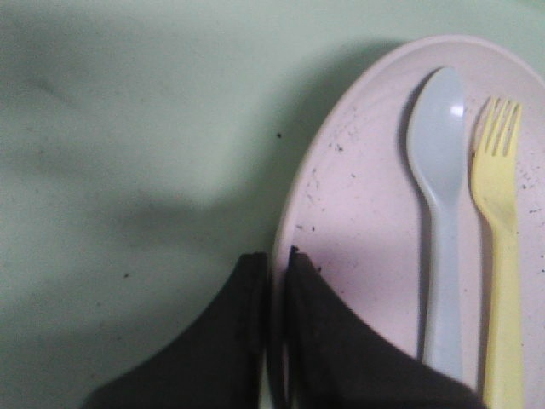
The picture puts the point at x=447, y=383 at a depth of 6.1 centimetres.
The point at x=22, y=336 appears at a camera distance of 10.1 centimetres.
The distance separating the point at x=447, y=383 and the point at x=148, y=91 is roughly 10.4 centimetres.
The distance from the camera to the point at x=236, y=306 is 8.8 centimetres.
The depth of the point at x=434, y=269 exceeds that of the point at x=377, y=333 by 9.3 centimetres.
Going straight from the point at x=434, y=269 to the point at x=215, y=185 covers 9.9 centimetres.
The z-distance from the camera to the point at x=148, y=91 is 12.4 centimetres.
